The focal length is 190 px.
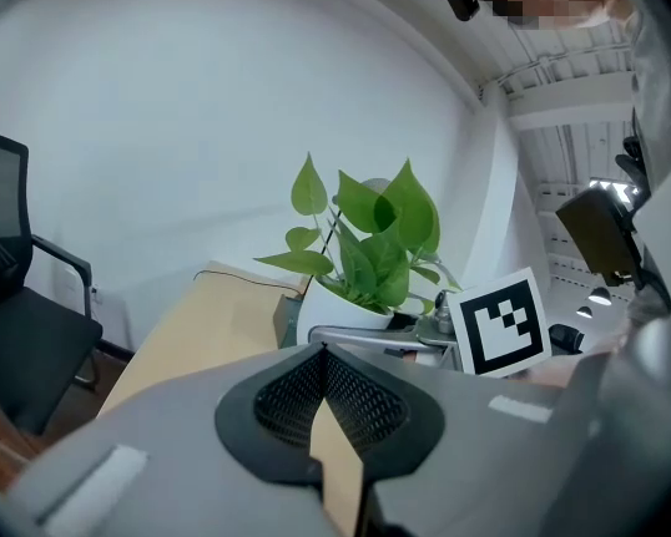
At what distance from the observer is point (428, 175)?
1086 millimetres

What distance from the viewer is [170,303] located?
2.238 ft

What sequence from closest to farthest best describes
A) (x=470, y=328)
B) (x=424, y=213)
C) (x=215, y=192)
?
(x=470, y=328) < (x=424, y=213) < (x=215, y=192)

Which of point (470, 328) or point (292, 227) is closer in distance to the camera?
point (470, 328)

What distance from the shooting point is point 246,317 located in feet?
1.459

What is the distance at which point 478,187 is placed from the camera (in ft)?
3.605

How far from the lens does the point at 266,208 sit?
2.510 ft

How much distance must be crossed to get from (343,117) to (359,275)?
966 mm

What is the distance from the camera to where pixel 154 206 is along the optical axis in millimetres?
559

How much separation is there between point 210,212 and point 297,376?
82.6 cm

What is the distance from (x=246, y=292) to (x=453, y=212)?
1420 millimetres

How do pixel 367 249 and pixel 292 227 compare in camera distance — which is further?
pixel 292 227

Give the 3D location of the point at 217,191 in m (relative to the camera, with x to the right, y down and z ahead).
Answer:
(-0.488, -0.320, 0.659)

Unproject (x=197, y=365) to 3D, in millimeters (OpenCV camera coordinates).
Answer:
(-213, 158, 237)

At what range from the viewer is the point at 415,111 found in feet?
3.042

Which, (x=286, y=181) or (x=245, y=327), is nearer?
(x=245, y=327)

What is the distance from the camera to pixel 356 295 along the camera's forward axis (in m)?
0.185

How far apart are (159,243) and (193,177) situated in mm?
323

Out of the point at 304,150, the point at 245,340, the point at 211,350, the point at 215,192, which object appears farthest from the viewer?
the point at 304,150

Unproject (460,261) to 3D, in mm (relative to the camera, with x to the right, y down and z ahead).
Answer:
(822, -41, 1125)

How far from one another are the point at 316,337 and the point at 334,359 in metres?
0.067

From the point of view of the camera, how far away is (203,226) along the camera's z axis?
673mm

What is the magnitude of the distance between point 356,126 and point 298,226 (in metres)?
0.600
